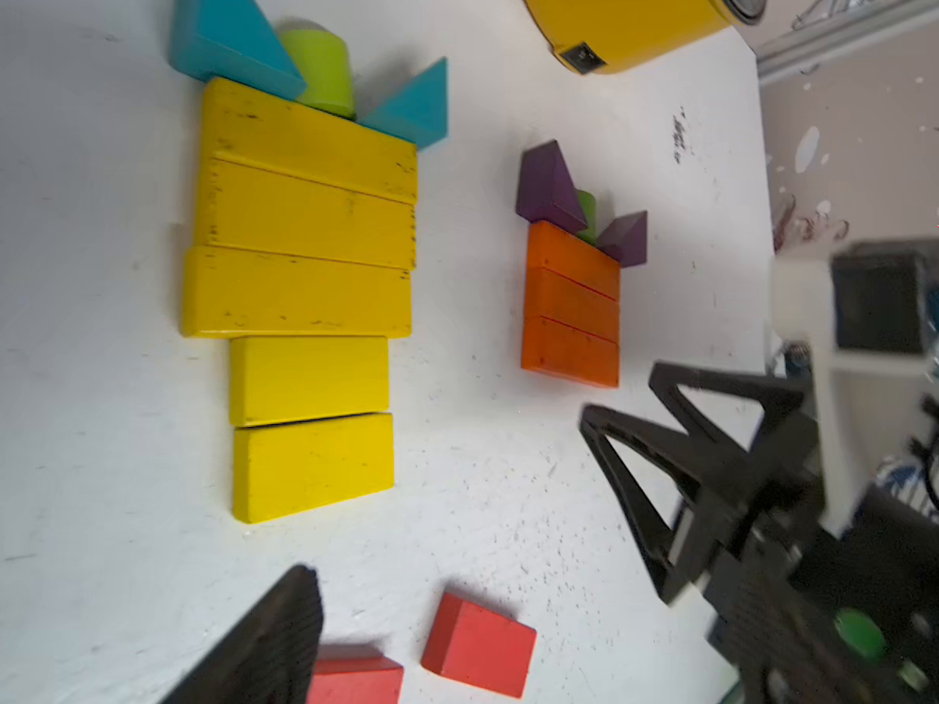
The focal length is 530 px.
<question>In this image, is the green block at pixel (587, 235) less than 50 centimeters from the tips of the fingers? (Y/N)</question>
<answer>Y</answer>
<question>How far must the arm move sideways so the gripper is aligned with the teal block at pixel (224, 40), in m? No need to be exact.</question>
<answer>left: 0.10 meters</answer>
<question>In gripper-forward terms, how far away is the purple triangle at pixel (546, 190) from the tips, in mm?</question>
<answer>roughly 247 millimeters</answer>
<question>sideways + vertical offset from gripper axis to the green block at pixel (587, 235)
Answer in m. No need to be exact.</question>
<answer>right: 0.04 meters, down: 0.05 meters</answer>
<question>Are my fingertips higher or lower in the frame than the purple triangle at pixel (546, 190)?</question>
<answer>lower</answer>
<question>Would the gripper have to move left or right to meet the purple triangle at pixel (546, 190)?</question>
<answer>right</answer>
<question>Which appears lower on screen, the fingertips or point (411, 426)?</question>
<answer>the fingertips</answer>
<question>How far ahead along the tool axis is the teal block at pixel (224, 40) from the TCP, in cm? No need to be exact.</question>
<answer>roughly 14 centimeters</answer>
